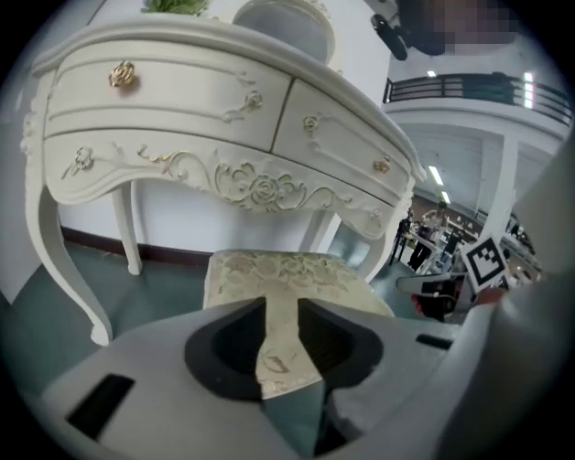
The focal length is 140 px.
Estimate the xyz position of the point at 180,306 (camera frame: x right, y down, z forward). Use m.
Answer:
(-0.461, 0.334, 0.460)

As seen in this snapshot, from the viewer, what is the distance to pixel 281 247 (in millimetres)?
800

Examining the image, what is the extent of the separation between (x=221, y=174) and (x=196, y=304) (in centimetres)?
62.3

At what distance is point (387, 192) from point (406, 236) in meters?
1.763

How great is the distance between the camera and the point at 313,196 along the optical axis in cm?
20.8

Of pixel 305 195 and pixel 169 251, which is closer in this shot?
pixel 305 195

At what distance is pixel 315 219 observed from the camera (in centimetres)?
74.2

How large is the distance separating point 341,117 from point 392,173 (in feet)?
0.541

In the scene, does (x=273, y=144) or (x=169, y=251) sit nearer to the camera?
(x=273, y=144)

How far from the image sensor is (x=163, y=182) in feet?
1.461

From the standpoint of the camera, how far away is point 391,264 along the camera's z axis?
153.4cm

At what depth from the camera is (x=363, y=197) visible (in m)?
0.243

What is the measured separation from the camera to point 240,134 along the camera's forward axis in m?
0.142

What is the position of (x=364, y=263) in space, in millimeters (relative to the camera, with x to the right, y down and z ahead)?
(276, 121, 447)

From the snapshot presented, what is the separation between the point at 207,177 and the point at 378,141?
288 millimetres

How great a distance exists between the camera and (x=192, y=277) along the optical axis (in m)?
0.611
